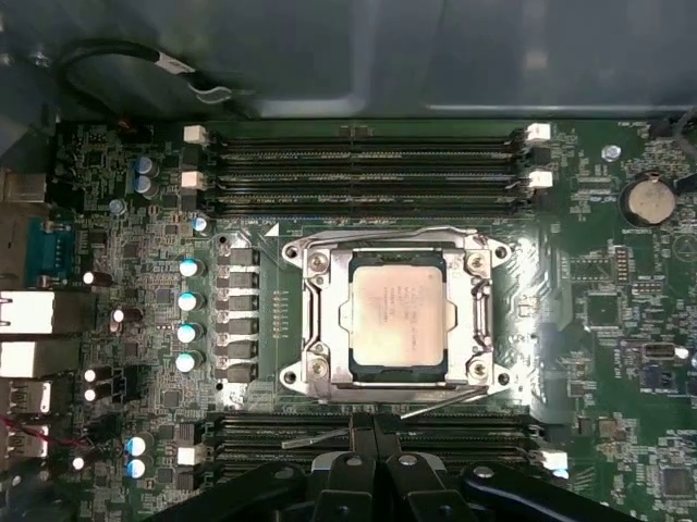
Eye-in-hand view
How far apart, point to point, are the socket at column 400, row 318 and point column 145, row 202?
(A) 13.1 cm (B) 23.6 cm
A
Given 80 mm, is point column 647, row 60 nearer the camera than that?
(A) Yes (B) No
B
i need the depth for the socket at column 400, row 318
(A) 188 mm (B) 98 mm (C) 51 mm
A
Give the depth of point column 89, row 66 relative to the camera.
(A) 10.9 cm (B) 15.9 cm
B
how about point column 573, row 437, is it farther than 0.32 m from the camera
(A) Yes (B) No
B
